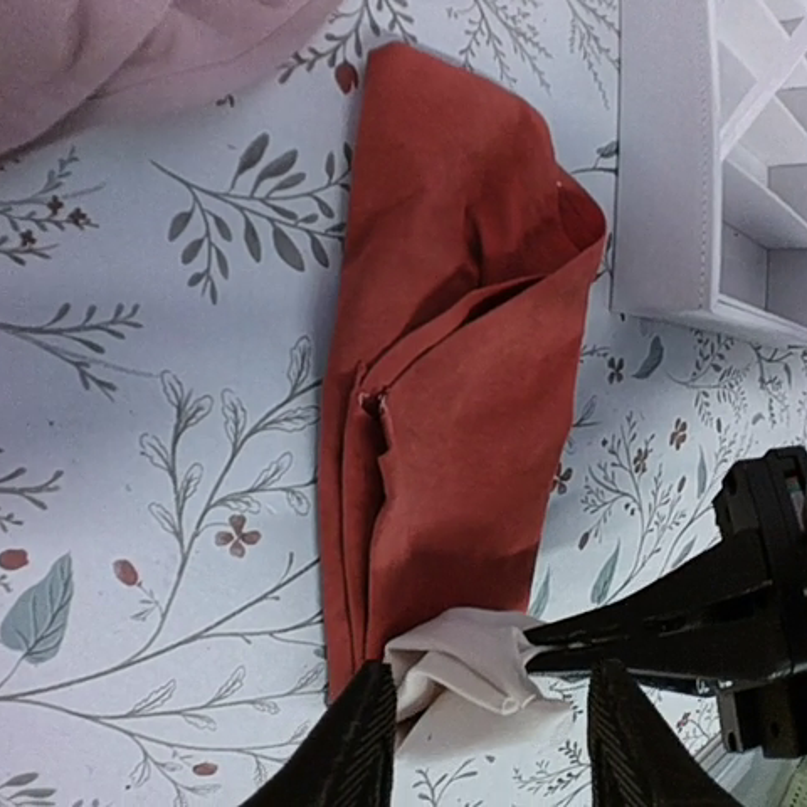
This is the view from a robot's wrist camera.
Query: I need to point straight at the pink cloth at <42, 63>. How much left/right, how much up/down?
Result: left by 9.3 cm / up by 11.5 cm
Query: Going 20 cm along the direction the fingers point: short of the red fabric at <474, 242> still? True or false?
Result: false
Query: How far sideways must you move the gripper to be aligned with the red fabric at <474, 242>?
Result: left by 0.6 cm
Query: What's the gripper-frame vertical offset between the gripper's line and the red fabric at <474, 242>?
Result: up by 5.5 cm
Query: How much reach is still needed along the approach axis to get level with the pink cloth?
Result: approximately 3.8 cm
